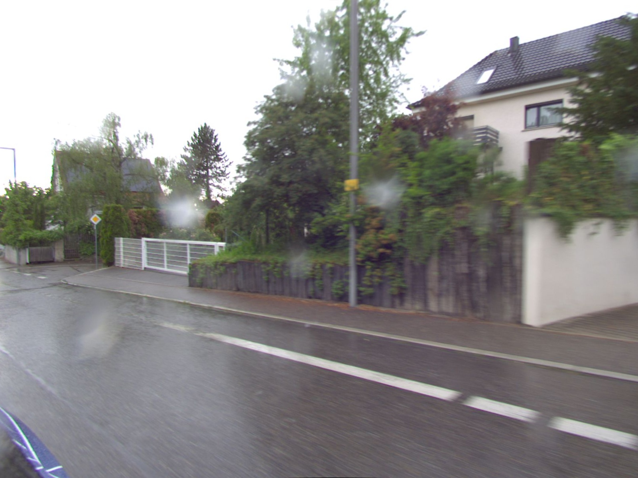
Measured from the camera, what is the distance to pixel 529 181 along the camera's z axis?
6535mm

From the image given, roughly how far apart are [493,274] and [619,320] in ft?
6.48

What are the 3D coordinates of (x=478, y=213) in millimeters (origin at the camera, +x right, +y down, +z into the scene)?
(2605, -409, 6375)

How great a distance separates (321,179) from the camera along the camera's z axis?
9852 millimetres

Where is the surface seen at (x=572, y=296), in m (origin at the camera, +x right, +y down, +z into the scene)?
(3.93, 0.87, 5.98)

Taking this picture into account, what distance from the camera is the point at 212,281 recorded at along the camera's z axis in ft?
39.1

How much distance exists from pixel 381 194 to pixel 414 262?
7.35 feet

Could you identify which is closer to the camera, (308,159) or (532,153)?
(532,153)

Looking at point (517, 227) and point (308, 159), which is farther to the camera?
point (308, 159)

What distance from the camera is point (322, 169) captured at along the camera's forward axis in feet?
30.1

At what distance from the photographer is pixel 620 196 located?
6728mm

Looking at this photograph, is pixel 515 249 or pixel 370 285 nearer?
pixel 515 249

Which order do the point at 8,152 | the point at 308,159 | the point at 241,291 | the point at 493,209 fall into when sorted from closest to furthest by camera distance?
the point at 493,209, the point at 308,159, the point at 241,291, the point at 8,152

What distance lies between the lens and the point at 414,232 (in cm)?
702

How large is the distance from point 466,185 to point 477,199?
306mm

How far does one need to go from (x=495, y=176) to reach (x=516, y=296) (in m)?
1.92

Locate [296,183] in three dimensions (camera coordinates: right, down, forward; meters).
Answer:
(-0.54, -1.36, 9.99)

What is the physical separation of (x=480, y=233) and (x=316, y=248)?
4.71 meters

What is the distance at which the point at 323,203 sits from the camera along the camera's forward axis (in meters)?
9.89

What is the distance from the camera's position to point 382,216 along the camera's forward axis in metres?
7.44

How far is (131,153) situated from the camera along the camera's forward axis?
3103 cm

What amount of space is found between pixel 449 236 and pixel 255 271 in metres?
5.54

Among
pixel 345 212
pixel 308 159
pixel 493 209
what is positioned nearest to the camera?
pixel 493 209
